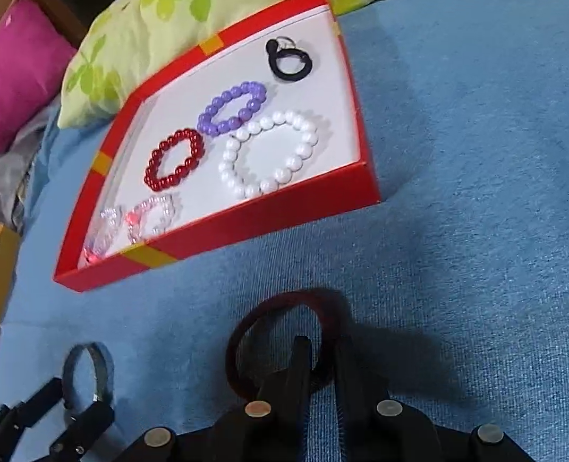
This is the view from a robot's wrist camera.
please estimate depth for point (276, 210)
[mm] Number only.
155
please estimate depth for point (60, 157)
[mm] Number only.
530
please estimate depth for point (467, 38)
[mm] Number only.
186
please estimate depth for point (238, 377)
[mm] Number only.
138
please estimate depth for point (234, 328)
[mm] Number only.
154
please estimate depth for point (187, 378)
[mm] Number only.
154
